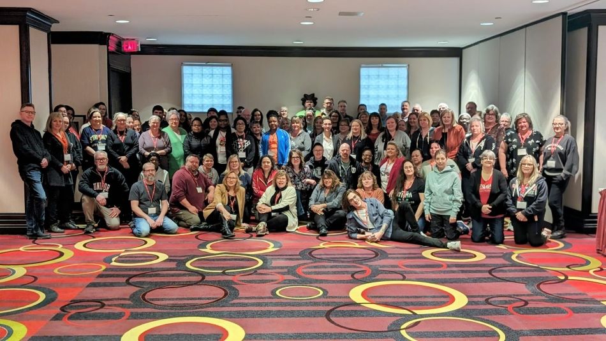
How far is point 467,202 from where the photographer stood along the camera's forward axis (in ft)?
24.1

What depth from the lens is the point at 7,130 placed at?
301 inches

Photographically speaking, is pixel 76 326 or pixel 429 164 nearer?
pixel 76 326

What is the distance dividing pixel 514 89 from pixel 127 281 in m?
6.57

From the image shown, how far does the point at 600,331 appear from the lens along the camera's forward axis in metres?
4.17

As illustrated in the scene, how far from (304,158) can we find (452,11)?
2.93 m

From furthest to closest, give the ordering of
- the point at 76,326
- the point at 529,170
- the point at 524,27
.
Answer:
the point at 524,27 > the point at 529,170 > the point at 76,326

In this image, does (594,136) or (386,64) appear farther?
(386,64)

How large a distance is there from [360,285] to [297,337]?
1.34 metres

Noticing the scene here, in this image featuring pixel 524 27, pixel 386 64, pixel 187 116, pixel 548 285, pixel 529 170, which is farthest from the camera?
pixel 386 64

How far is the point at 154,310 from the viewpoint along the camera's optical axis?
459 centimetres

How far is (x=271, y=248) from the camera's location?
6.83 meters

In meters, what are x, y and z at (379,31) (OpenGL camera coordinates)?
(1.26, 2.28, -9.89)

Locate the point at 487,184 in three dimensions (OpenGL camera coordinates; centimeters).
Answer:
(220, -17, -721)

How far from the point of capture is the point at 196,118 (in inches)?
348

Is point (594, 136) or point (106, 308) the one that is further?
point (594, 136)

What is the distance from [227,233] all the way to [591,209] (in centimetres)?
471

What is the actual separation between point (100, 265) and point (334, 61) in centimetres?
786

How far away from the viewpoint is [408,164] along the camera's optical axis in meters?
7.60

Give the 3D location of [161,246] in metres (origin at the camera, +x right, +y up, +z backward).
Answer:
(-1.63, -0.87, -6.94)

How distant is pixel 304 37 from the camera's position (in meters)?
10.8

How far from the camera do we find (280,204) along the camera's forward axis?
791 cm

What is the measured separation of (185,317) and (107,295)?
93cm
